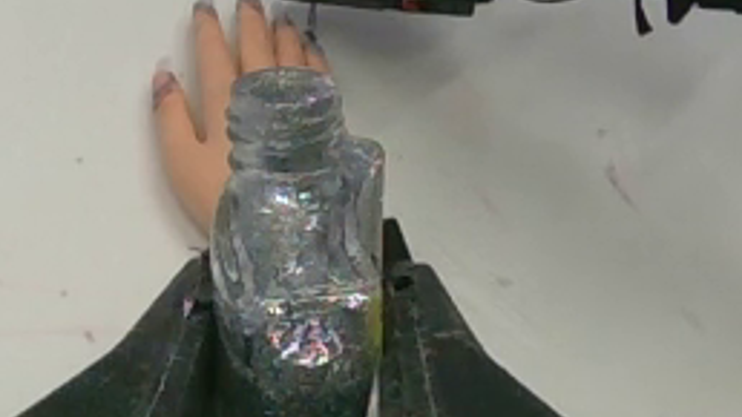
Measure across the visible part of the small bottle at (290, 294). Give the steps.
True span: about 1.8 cm
Edges: (217, 294), (381, 294)
Span in the image = 381 - 217 = 164 px
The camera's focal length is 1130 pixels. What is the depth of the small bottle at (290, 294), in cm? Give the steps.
Distance = focal length * true span / span in the image = 1130 * 1.8 / 164 = 12.4 cm
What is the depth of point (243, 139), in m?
0.122
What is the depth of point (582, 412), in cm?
48.7
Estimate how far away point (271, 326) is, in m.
0.118
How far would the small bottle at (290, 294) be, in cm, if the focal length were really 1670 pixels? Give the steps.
Distance = focal length * true span / span in the image = 1670 * 1.8 / 164 = 18.3 cm
